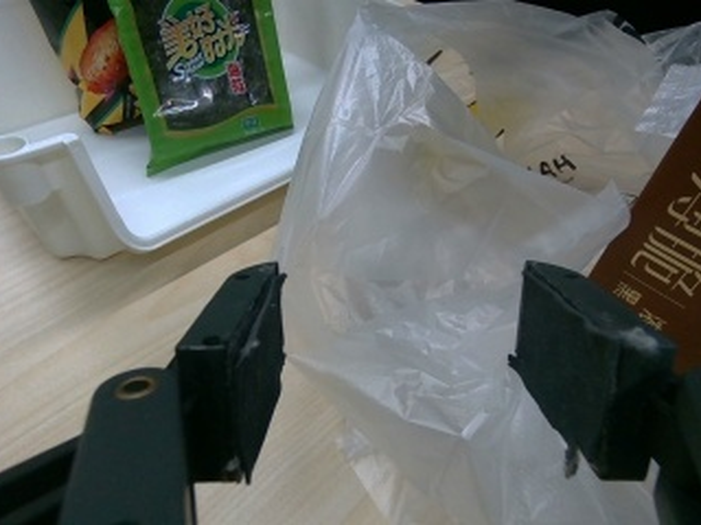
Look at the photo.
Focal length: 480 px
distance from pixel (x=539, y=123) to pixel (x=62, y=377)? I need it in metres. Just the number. 0.292
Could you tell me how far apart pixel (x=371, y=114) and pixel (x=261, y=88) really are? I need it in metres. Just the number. 0.212
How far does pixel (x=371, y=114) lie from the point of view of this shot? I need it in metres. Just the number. 0.149
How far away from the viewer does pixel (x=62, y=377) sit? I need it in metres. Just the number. 0.215
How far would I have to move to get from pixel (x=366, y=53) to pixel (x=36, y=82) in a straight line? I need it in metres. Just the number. 0.300
